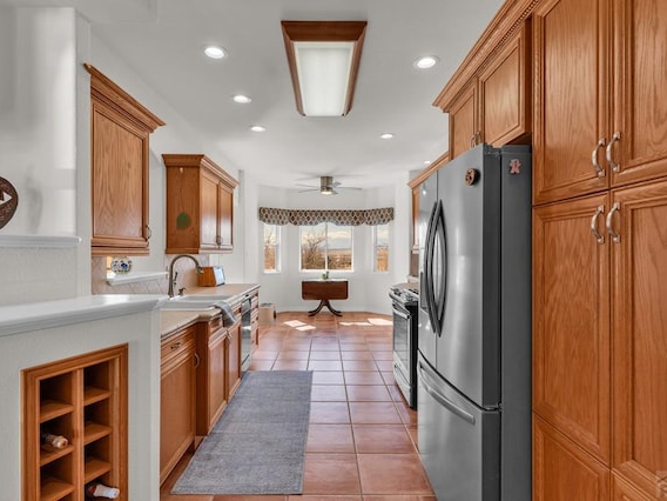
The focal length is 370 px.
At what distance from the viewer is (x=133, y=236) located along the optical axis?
209 cm

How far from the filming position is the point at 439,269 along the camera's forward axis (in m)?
1.78

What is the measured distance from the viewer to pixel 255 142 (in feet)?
14.6

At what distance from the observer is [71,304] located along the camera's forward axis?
1.40 m

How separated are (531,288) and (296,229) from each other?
21.2ft

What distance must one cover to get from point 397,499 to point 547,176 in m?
1.74

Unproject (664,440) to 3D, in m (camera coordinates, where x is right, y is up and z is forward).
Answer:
(0.79, -0.45, 0.89)

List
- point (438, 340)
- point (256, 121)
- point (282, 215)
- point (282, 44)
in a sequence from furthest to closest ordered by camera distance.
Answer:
1. point (282, 215)
2. point (256, 121)
3. point (282, 44)
4. point (438, 340)

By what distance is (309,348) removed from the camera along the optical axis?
4.87 metres

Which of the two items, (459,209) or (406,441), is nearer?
(459,209)

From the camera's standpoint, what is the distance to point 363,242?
7689mm

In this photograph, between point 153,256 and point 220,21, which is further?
point 153,256

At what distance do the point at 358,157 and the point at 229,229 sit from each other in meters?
2.03

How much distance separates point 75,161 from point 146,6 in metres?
0.87

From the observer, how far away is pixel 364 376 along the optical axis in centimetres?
382

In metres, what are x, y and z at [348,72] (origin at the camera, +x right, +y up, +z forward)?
(0.10, 1.28, 2.65)

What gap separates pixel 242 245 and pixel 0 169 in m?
4.17

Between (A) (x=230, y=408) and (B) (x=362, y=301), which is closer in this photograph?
(A) (x=230, y=408)

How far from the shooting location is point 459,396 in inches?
62.6

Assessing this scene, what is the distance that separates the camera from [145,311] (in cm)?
156

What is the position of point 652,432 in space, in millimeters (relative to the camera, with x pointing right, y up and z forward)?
(780, -444, 915)

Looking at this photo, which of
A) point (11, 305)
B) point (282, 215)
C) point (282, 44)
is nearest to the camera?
point (11, 305)

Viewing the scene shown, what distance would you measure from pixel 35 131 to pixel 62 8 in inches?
22.9
